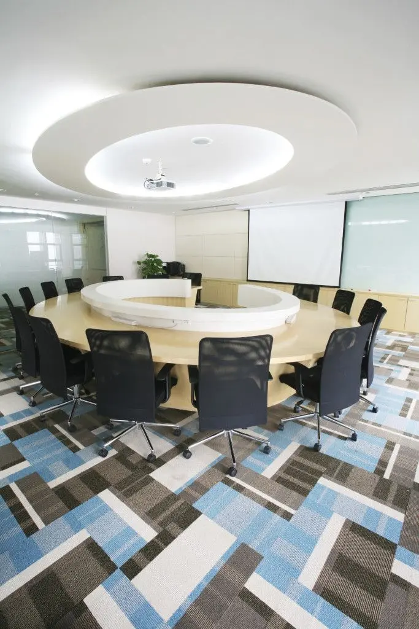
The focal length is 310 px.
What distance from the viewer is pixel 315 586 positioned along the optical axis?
5.41 feet

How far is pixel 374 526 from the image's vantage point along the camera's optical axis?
6.64ft

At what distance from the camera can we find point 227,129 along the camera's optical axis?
376cm

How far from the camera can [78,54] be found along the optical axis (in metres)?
2.04

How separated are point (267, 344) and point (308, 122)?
6.88 feet

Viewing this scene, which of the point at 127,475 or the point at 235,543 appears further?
the point at 127,475

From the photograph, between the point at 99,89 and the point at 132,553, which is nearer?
the point at 132,553

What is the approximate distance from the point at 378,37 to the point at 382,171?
3.47 meters

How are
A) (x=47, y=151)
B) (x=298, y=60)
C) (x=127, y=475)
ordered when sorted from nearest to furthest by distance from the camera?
(x=298, y=60) < (x=127, y=475) < (x=47, y=151)

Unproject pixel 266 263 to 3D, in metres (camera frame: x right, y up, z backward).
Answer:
(1.70, 1.51, -9.10)

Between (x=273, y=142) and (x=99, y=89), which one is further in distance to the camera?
(x=273, y=142)

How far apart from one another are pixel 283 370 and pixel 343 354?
868 millimetres

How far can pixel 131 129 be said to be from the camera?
3047mm

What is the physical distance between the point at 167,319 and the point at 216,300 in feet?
22.3

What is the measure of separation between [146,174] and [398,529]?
604 cm

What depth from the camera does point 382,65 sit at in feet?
6.89

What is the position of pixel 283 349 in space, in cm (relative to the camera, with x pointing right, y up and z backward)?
(70, -33, -289)

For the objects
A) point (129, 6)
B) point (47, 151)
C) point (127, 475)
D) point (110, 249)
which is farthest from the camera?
point (110, 249)

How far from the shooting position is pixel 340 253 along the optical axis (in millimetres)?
7750

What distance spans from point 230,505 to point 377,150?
4.24m

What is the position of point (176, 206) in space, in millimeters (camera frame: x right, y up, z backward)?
(-884, 2927, -8320)

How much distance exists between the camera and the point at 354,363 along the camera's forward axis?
108 inches

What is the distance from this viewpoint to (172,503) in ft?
7.13
